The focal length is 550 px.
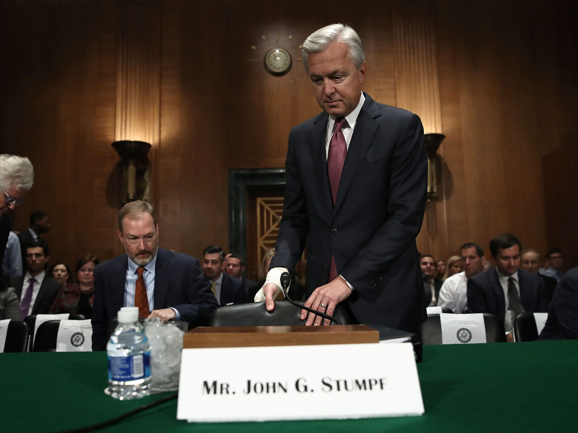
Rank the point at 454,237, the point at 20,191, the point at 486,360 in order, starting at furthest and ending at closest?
the point at 454,237
the point at 20,191
the point at 486,360

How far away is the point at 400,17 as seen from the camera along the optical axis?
716 centimetres

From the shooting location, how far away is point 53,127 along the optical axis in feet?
23.6

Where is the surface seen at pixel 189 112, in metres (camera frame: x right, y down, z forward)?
(-1.30, -1.36, 7.15)

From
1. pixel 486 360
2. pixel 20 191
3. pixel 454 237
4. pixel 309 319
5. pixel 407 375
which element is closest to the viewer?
pixel 407 375

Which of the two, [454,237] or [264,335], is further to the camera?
[454,237]

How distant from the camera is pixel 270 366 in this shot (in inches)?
32.0

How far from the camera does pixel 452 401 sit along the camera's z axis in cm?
85

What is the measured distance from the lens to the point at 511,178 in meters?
7.02

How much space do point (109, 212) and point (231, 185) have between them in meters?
1.62

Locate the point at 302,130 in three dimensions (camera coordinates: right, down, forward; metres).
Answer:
(0.04, -0.27, 1.74)

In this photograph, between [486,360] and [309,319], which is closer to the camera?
[486,360]

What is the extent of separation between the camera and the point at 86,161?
7.11 m

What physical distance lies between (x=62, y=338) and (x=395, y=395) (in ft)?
8.16

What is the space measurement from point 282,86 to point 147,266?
499cm

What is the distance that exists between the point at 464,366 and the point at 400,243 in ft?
1.47

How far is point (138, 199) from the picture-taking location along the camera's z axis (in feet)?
22.7

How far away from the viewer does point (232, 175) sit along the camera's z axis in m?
7.05

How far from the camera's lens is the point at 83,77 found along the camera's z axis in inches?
286

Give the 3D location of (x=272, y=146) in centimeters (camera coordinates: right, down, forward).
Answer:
(-21, -91, 710)

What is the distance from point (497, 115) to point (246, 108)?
3.25 m

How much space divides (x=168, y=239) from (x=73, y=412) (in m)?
6.26

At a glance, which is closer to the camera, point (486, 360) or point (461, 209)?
point (486, 360)
